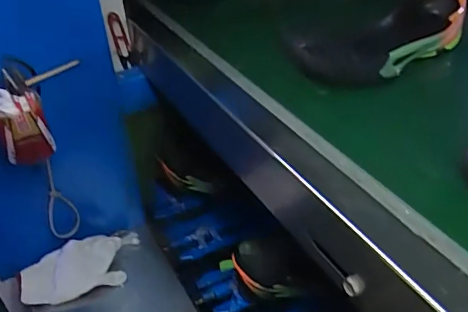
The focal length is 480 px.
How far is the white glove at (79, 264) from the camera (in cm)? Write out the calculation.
Edges: (20, 278), (139, 242)
Real size ≈ 21.6 cm
Size in the image = √((139 - 20)² + (278 - 242)²) = 124 px
Depth = focal length · real size / size in the image = 480 · 21.6 / 124 = 83.6 cm
